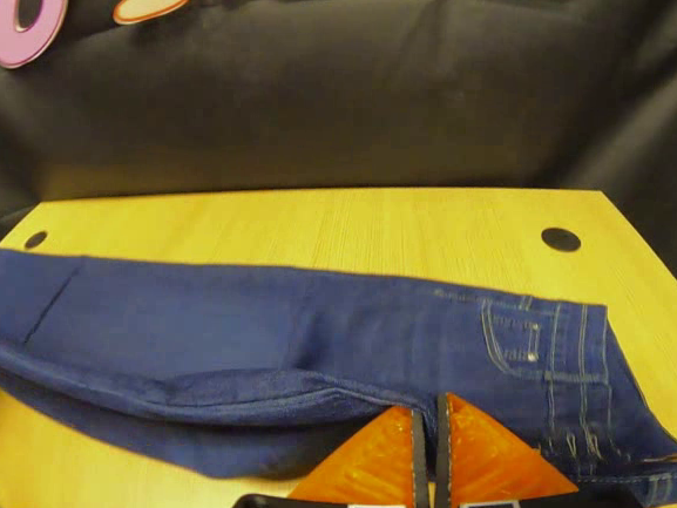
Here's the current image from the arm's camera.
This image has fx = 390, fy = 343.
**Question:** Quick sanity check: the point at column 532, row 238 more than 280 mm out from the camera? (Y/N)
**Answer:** Y

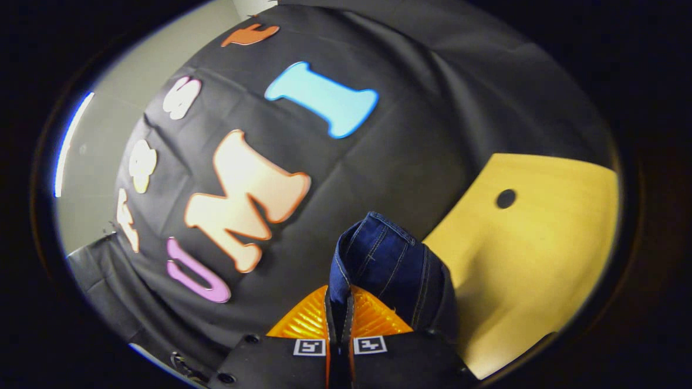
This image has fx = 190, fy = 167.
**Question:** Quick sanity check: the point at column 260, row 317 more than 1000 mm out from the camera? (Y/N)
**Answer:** N

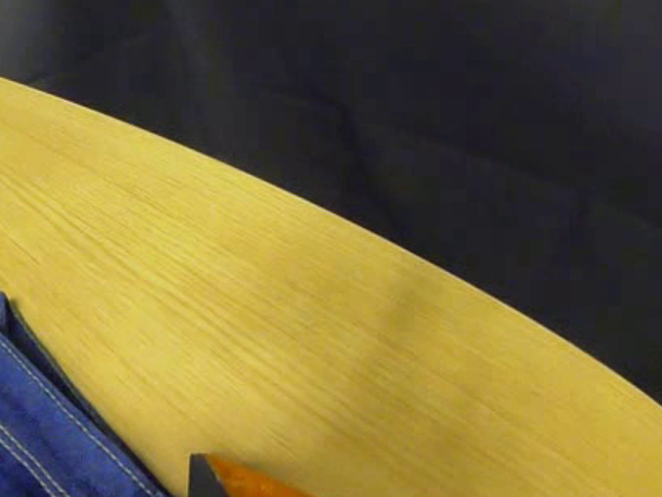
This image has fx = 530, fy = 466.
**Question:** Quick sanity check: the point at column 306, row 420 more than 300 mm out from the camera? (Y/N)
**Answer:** N

